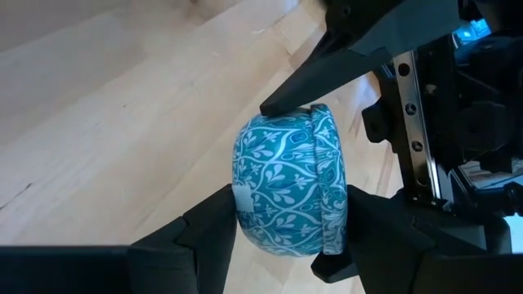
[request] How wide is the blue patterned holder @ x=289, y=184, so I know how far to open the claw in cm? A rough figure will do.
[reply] ~4 cm.
